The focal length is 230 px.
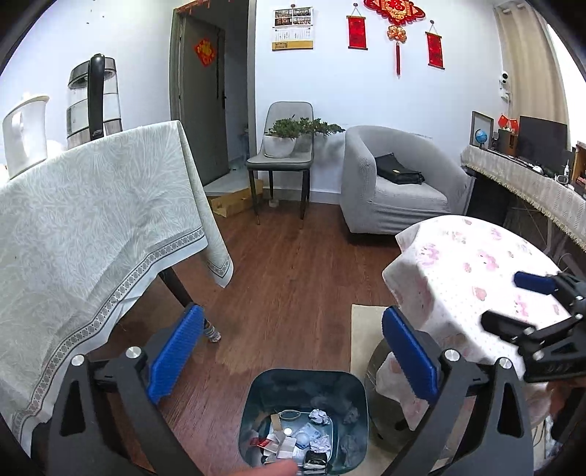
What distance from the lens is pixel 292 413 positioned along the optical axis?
51.2 centimetres

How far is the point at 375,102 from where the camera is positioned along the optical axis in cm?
133.8

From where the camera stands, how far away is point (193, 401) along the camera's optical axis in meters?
0.530

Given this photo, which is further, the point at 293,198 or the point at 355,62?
the point at 293,198

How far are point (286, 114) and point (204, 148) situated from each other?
4.035 ft

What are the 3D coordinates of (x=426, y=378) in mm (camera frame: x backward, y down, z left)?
(-60, 50, -50)

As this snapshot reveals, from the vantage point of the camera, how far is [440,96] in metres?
1.161

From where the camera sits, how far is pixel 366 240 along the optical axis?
1338mm

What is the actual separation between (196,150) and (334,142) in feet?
4.830

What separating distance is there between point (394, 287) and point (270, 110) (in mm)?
1587

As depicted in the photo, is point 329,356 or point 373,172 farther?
point 373,172

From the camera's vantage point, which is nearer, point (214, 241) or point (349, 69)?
point (214, 241)

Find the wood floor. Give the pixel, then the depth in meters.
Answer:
(293,285), 1.013 meters

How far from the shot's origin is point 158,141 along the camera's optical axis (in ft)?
1.086

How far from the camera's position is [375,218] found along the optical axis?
3.738 ft

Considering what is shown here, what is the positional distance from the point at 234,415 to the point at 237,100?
3.064 meters

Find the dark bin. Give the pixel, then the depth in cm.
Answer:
(305, 414), 51.0 cm

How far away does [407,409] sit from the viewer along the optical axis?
25.7cm

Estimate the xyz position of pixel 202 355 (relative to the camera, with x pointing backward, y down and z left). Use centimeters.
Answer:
(-68.8, 40.2, 31.6)
